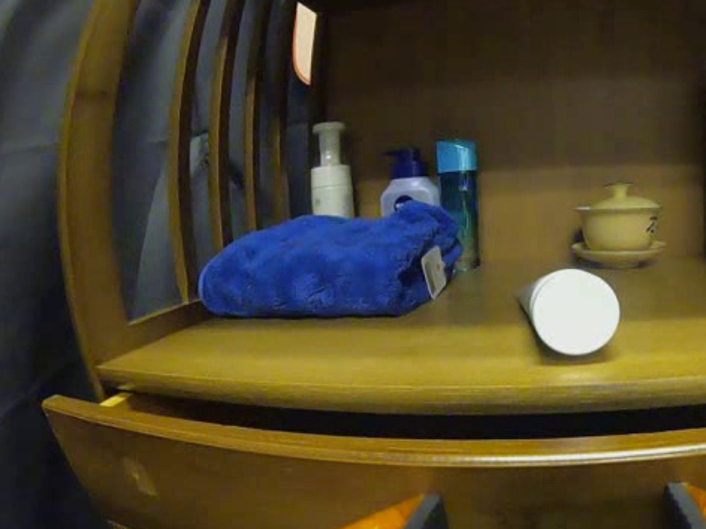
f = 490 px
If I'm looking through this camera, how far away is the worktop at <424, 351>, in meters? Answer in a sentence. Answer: The camera is separated from the worktop at <424, 351> by 0.233 m.
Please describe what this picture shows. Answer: The picture shows a wooden shelf holding a folded blue towel, several bottles, a white cylindrical object lying on its side and a lidded cup on a saucer, with a drawer pulled open below.
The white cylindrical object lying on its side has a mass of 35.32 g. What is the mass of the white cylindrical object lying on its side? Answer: The mass of the white cylindrical object is 35.32 g.
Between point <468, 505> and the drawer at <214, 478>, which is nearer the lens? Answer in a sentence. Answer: Of point <468, 505> and the drawer at <214, 478>, the one nearer the lens is point <468, 505>.
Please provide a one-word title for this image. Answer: Shelf
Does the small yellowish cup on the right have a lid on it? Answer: Yes, the small yellowish cup has a lid on it.
